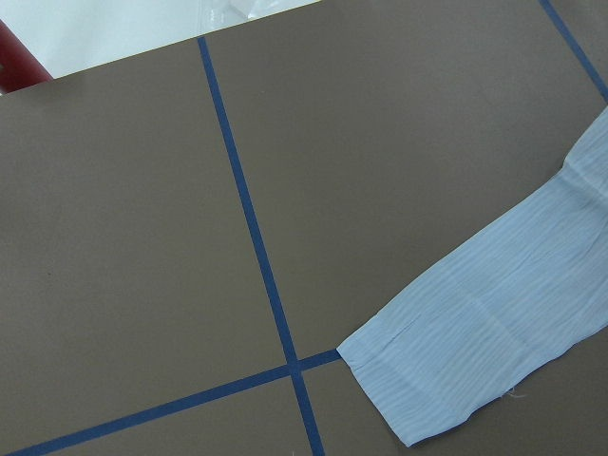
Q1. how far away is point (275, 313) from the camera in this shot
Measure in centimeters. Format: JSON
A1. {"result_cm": 41.5}

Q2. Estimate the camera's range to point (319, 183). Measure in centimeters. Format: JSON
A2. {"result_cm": 45.6}

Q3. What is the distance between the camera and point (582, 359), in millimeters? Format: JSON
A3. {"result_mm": 385}

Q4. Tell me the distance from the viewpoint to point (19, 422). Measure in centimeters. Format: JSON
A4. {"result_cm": 39.7}

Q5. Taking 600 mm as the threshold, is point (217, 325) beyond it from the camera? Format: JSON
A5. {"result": false}

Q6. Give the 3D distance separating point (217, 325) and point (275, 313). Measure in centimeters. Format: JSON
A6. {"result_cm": 5.6}

